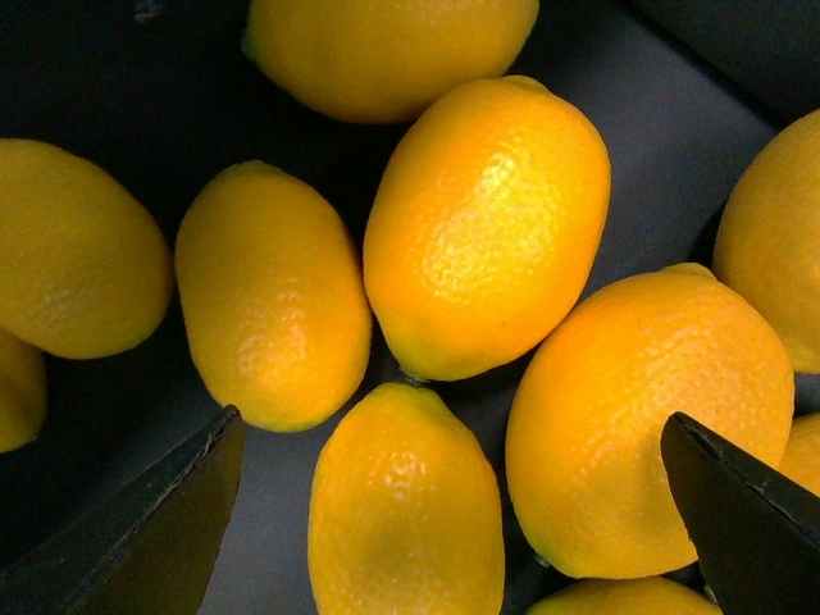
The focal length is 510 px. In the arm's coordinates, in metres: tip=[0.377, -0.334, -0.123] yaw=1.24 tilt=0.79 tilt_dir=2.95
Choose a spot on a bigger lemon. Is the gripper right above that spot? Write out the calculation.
Bigger lemon: at (646, 423)
Where the gripper would land: (458, 432)
Error right in the image ~ 0.043 m
Error up in the image ~ 0.002 m
Image right, in the arm's axes = (cos(yaw), sin(yaw)) = (cos(1.24), sin(1.24)) = (0.325, 0.946)
Image up, in the arm's axes = (-sin(yaw), cos(yaw)) = (-0.946, 0.325)
Move = error right * image right + error up * image up = 0.043 * (0.325, 0.946) + 0.002 * (-0.946, 0.325) = (0.012, 0.041) m
New position = tip + move = (0.377, -0.334) + (0.012, 0.041) = (0.389, -0.293) m
Length of the move = sqrt(0.012**2 + 0.041**2) = 0.043 m
Lined up (within 0.02 m)? 0.043 >= 0.02, so no
